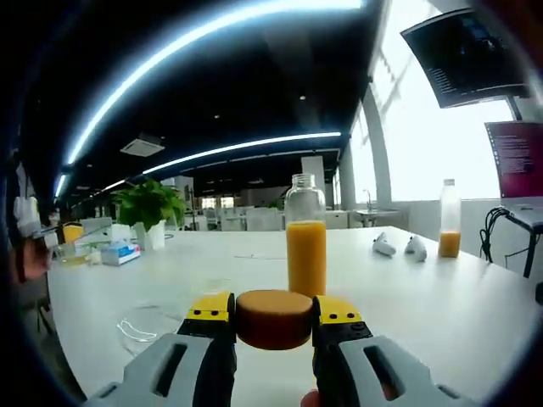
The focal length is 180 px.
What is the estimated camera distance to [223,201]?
5.261 meters

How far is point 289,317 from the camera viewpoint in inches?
3.10

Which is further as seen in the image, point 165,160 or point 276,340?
point 165,160

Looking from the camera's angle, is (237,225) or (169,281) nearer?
(169,281)

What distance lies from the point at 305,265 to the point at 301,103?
3.264 metres

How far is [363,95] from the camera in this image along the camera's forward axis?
2246mm

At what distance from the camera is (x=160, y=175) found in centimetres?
501.9

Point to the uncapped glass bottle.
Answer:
[305,248]

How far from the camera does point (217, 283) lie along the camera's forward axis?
0.351 m

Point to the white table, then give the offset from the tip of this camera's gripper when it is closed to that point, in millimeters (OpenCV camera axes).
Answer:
(407, 297), offset (199, 89, 87)

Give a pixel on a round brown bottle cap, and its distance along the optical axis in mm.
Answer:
(273, 319), 78 mm

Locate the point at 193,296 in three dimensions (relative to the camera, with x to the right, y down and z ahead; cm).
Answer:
(-16.3, 16.4, 28.3)

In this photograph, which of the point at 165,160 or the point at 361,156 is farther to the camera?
the point at 165,160

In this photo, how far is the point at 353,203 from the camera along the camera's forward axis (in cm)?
421.5

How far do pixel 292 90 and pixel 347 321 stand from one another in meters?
3.106

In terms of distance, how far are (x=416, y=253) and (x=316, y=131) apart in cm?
408.3

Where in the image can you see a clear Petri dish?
(149, 326)

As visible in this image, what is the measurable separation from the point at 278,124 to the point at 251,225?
2.309 m

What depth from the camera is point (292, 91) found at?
98.09 inches

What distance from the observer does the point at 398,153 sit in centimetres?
152.8

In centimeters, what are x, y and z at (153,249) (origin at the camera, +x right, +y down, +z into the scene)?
(-55.0, 17.6, 62.9)
